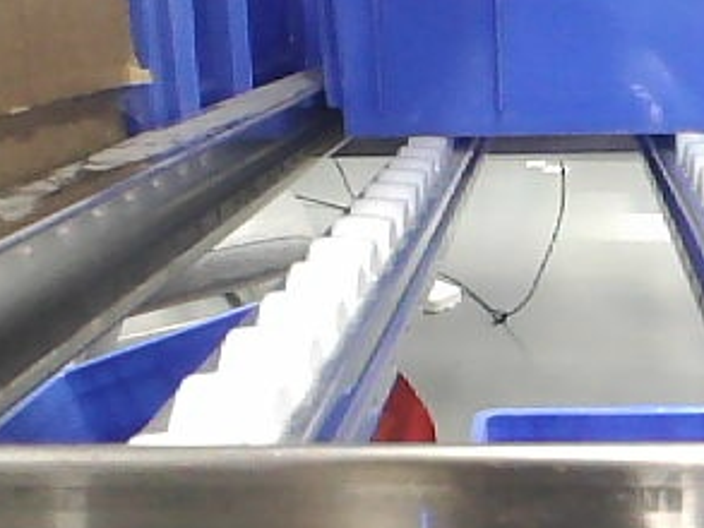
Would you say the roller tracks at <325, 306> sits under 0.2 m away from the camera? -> nope
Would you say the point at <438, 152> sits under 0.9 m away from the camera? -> yep
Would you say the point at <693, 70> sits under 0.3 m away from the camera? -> nope
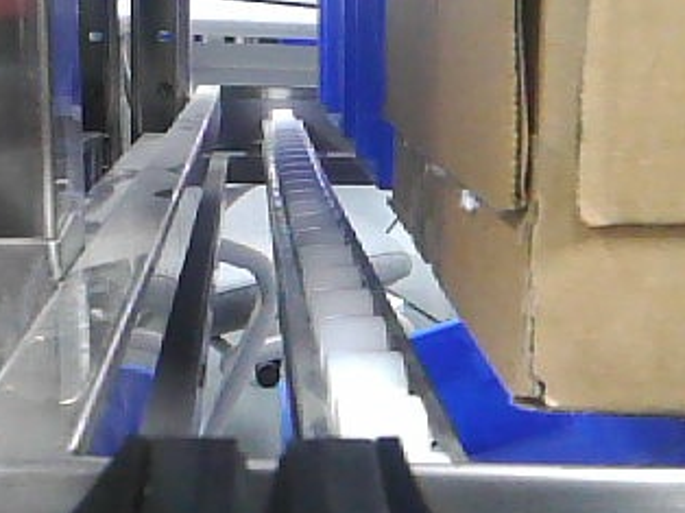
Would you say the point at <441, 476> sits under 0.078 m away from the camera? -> nope
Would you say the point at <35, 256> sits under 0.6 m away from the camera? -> yep
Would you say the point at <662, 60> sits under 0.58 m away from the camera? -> yep
